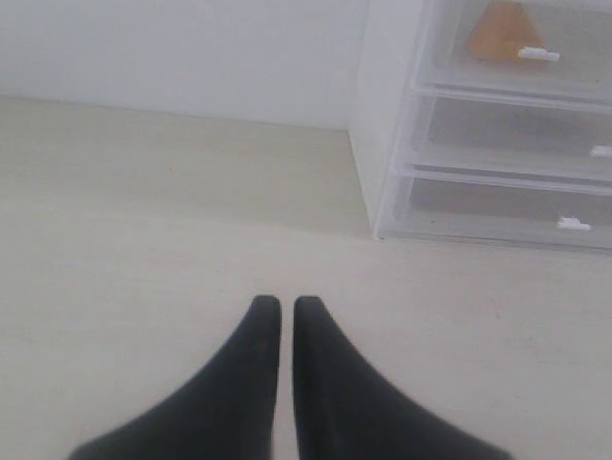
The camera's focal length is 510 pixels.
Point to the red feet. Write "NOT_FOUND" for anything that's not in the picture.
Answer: NOT_FOUND
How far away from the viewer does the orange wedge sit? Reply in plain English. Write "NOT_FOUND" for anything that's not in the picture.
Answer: The orange wedge lies at roughly 15.5 in from the camera.
